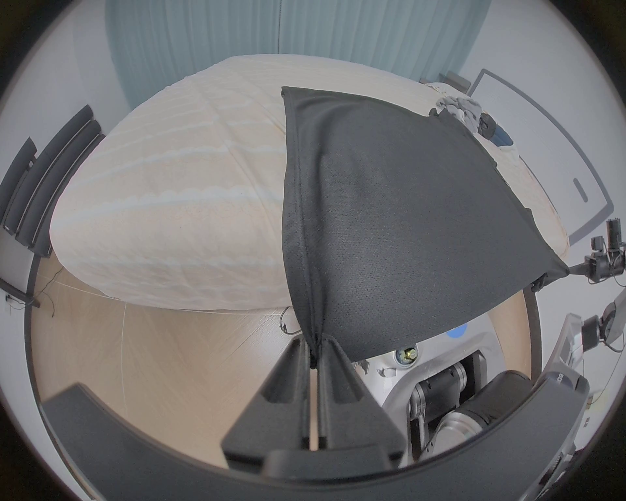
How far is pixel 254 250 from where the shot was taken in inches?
6.07

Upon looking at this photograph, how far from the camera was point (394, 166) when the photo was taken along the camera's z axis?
191 mm

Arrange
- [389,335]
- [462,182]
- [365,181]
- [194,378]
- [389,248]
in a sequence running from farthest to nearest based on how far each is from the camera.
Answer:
[194,378]
[462,182]
[365,181]
[389,248]
[389,335]

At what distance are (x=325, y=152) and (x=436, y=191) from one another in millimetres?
153

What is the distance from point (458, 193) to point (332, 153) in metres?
0.193

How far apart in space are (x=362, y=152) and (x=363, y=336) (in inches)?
8.07

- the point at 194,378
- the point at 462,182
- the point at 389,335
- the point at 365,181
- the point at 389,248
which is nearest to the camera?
the point at 389,335

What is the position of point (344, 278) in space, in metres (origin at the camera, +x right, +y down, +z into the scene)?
(0.027, 0.023, 0.138)

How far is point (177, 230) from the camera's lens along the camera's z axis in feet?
0.439

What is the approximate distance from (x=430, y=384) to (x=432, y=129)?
55.7 cm

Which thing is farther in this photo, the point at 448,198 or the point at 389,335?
the point at 448,198

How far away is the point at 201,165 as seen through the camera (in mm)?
160

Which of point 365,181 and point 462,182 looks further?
point 462,182

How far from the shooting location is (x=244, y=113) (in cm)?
22.1

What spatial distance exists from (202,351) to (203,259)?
47.4 cm

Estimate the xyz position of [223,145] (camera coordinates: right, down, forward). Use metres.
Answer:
(-0.112, -0.132, 0.177)

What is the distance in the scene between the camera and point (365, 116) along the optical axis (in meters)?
0.240

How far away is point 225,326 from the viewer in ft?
1.549

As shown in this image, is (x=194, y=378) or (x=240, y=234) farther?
(x=194, y=378)

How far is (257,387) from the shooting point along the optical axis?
1.347 ft

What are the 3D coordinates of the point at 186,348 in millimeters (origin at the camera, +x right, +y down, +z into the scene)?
(-407, 317, 423)

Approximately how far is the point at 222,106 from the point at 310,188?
280 millimetres

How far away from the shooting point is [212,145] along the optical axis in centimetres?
17.7
